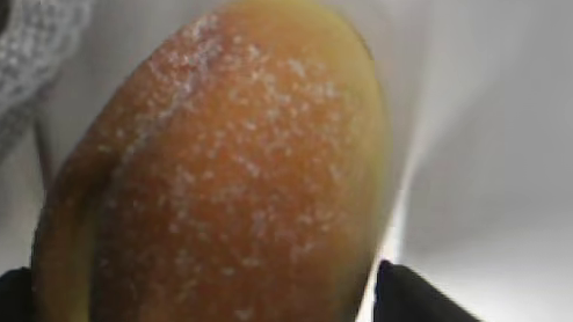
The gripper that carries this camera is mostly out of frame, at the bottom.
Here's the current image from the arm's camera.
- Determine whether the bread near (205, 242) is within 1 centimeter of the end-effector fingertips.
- No.
